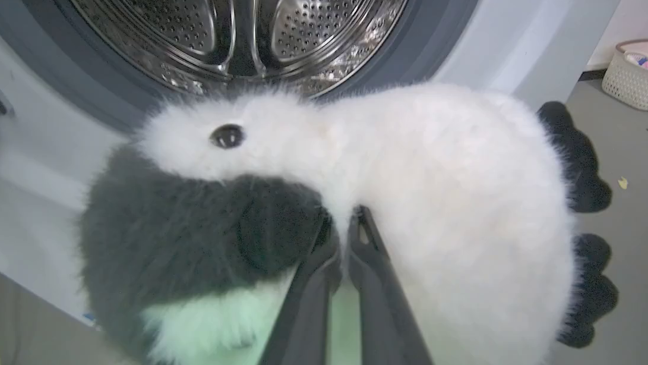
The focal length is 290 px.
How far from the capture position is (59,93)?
8.34 inches

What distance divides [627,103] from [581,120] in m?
0.218

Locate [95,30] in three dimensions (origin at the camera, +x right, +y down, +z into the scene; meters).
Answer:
(-0.188, -0.125, 0.243)

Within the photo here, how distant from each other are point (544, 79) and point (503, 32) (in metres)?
0.069

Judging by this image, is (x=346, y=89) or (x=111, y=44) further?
(x=346, y=89)

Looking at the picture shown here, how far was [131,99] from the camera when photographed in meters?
0.232

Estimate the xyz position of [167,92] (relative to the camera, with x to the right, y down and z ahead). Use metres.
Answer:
(-0.150, -0.086, 0.287)

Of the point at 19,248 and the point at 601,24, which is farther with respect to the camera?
the point at 19,248

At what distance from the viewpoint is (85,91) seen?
214mm

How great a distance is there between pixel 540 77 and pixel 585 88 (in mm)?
1057

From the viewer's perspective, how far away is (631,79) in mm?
833

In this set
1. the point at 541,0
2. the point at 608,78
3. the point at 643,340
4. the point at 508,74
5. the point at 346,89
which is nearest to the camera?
the point at 541,0

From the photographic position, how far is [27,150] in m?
0.232

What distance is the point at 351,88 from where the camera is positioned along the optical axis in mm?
322

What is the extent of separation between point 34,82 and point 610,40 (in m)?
1.355

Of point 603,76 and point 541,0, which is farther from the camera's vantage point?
point 603,76

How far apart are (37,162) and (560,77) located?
0.477 meters

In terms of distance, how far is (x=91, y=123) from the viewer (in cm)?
23.2

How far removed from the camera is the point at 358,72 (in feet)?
1.067

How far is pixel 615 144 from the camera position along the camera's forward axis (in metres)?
0.753

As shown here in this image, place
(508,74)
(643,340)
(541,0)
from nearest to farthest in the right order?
(541,0), (508,74), (643,340)

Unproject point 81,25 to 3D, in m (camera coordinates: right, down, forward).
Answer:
(-0.184, -0.119, 0.224)

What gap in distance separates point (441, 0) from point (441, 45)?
0.036m
